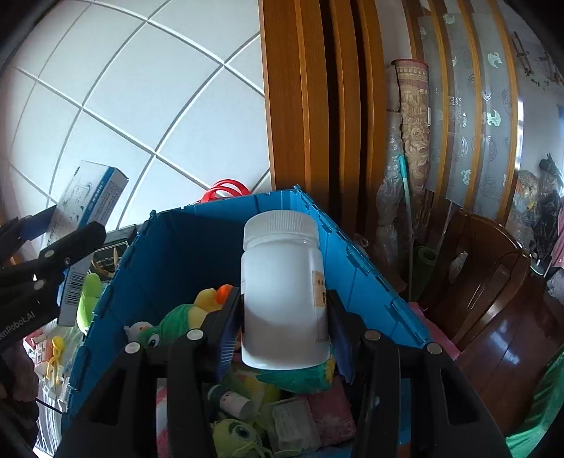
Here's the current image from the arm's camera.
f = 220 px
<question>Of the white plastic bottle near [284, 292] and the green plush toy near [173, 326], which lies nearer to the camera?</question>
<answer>The white plastic bottle is closer to the camera.</answer>
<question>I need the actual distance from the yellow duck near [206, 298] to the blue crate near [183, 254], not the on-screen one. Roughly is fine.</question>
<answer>Around 12 inches.</answer>
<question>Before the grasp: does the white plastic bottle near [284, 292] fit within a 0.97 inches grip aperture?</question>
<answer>No.</answer>
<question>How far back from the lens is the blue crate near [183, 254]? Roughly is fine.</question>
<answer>The depth is 23 inches.</answer>
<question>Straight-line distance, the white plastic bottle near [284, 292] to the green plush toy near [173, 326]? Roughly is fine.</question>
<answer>My estimate is 9 inches.</answer>
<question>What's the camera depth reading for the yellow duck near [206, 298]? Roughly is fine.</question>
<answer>That's 13 inches.</answer>
